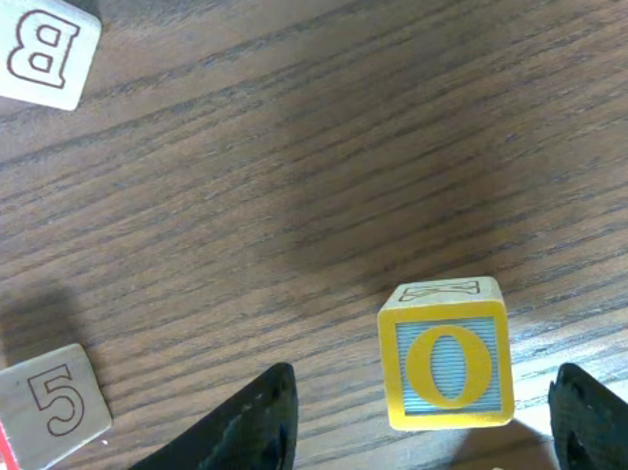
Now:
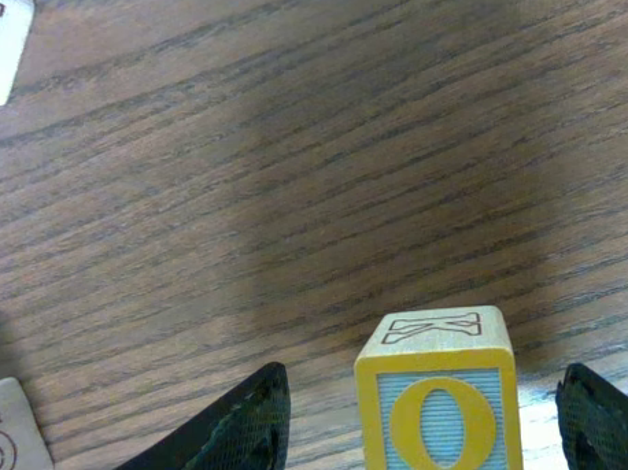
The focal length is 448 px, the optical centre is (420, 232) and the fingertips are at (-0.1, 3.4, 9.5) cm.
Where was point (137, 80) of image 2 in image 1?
[188, 88]
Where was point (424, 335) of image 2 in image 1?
[432, 295]
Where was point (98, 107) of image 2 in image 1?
[153, 111]
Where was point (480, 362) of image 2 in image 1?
[478, 312]
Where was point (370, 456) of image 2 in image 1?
[390, 393]
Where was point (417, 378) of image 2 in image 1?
[428, 326]
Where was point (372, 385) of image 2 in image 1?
[392, 333]
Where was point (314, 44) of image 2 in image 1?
[338, 57]
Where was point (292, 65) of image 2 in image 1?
[319, 75]
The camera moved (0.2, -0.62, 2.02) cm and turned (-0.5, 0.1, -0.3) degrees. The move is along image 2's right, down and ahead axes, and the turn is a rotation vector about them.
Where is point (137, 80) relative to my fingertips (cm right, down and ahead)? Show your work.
Match in image 1: (188, 88)
Lens distortion: small
Corrected for the turn = (188, 88) rotated by (0.5, -0.1, 0.3) degrees = (187, 82)
Shift in x = 187 − 137 = 50 px
Pixels from centre = 187 − 420 = -233 px
Depth = (focal length × move right − pixels from centre × move ahead) ÷ shift = (448 × 0.2 − (-233) × 2.02) ÷ 50 = (89.6 − (-470.66)) ÷ 50 = 560.26 ÷ 50 = 11.2 cm
Right of the camera ≈ -7.2 cm
Down from the camera ≈ -3.9 cm
From the fingertips = (right, down, depth) − fingertips = (-7.2, -3.9, 11.2) − (-0.1, 3.4, 9.5) = (-7.1, -7.3, 1.7) cm
Between the fingers? no
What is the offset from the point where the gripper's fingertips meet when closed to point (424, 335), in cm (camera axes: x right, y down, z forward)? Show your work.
Match in image 1: (432, 295)
Lens distortion: small
Corrected for the turn = (432, 295) rotated by (0.5, -0.1, 0.3) degrees = (431, 291)
Shift in y = 291 − 335 = -44 px
Pixels from centre = 291 − 232 = 59 px
Depth = (focal length × move down − pixels from centre × move ahead) ÷ shift = (448 × (-0.62) − 59 × 2.02) ÷ (-44) = (-277.76 − 119.18) ÷ (-44) = -396.94 ÷ (-44) = 9.0 cm
Right of the camera = (x − centre x) × depth ÷ focal length = (424 − 420) × 9.0 ÷ 448 = 0.1 cm
Down from the camera = (y − centre y) × depth ÷ focal length = (335 − 232) × 9.0 ÷ 448 = 2.1 cm
From the fingertips = (right, down, depth) − fingertips = (0.1, 2.1, 9.0) − (-0.1, 3.4, 9.5) = (0.2, -1.3, -0.5) cm
Between the fingers? maybe
